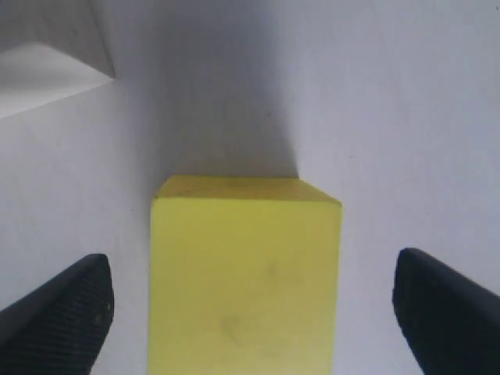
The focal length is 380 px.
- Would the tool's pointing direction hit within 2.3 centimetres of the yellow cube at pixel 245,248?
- yes
